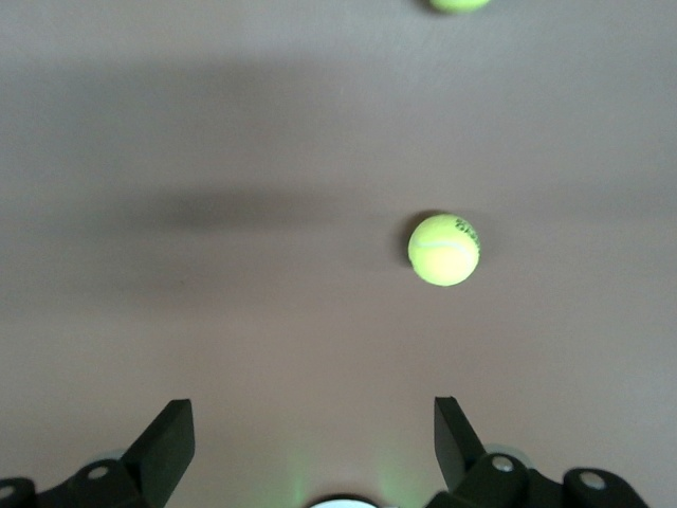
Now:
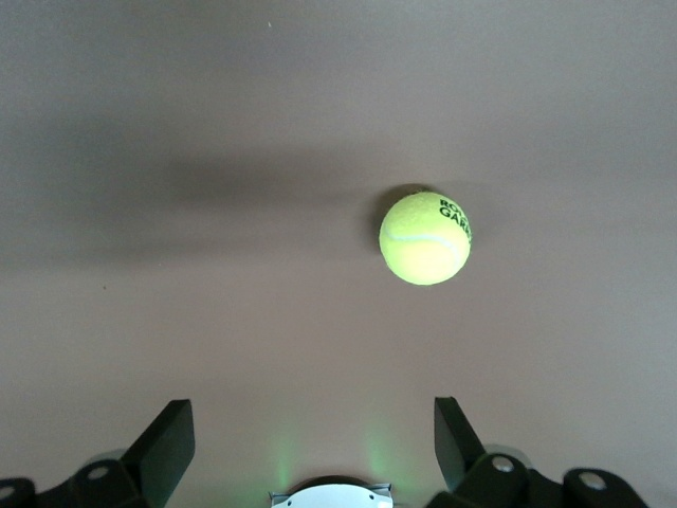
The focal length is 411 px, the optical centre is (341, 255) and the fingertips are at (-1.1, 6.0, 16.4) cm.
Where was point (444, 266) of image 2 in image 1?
[460, 268]
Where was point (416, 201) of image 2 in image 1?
[437, 219]
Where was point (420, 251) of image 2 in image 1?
[441, 254]
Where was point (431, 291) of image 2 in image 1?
[442, 300]
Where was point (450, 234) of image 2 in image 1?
[464, 242]
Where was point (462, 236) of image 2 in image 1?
[473, 246]
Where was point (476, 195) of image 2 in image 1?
[481, 221]
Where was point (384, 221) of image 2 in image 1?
[413, 234]
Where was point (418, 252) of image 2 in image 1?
[439, 255]
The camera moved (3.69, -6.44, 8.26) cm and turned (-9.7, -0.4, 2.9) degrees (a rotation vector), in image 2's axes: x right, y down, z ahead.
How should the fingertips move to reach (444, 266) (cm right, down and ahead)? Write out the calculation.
Match in image 1: (460, 268)
Lens distortion: small
With the camera's turn undone = (460, 268) rotated by (9.7, 0.4, -2.9) degrees = (463, 192)
Parallax in y = 192 - 266 = -74 px
Pixels from centre = 192 - 255 = -63 px
Depth = (focal length * move down - pixels from centre * move ahead) / parallax = (411 * (-6.44) - (-63) * 8.26) / (-74) = (-2646.84 - (-520.38)) / (-74) = -2126.46 / (-74) = 28.7 cm
Right of the camera = (x - centre x) * depth / focal length = (444 - 341) * 28.7 / 411 = 7.2 cm
Down from the camera = (y - centre y) * depth / focal length = (266 - 255) * 28.7 / 411 = 0.8 cm
Offset = (right, down, depth) - fingertips = (7.2, 0.8, 28.7) - (-1.1, 6.0, 16.4) = (8.3, -5.2, 12.3) cm
Is that point where the fingertips would close? no
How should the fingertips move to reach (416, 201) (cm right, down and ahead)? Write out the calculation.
Match in image 1: (437, 219)
Lens distortion: small
With the camera's turn undone = (437, 219) rotated by (9.7, 0.4, -2.9) degrees = (439, 142)
Parallax in y = 142 - 201 = -59 px
Pixels from centre = 142 - 255 = -113 px
Depth = (focal length * move down - pixels from centre * move ahead) / parallax = (411 * (-6.44) - (-113) * 8.26) / (-59) = (-2646.84 - (-933.38)) / (-59) = -1713.46 / (-59) = 29.0 cm
Right of the camera = (x - centre x) * depth / focal length = (416 - 341) * 29.0 / 411 = 5.3 cm
Down from the camera = (y - centre y) * depth / focal length = (201 - 255) * 29.0 / 411 = -3.8 cm
Offset = (right, down, depth) - fingertips = (5.3, -3.8, 29.0) - (-1.1, 6.0, 16.4) = (6.4, -9.8, 12.6) cm
Is that point where the fingertips would close? no
